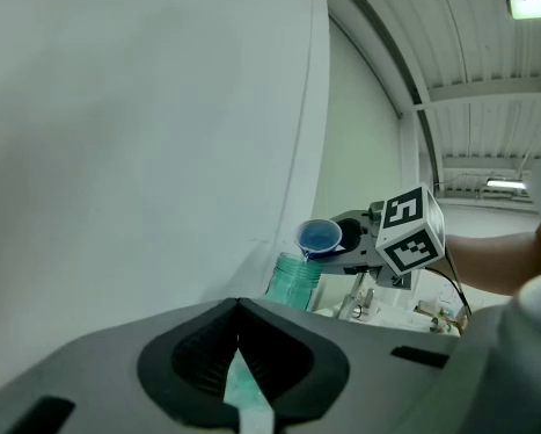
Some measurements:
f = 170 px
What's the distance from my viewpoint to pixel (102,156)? about 15.6 centimeters
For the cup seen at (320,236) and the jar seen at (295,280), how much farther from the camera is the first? about 8.0 centimeters
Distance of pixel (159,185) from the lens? about 21.2 centimeters
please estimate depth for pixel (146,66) about 16.9 centimeters
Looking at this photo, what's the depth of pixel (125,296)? about 19.0 centimeters
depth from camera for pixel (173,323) about 6.8 centimeters
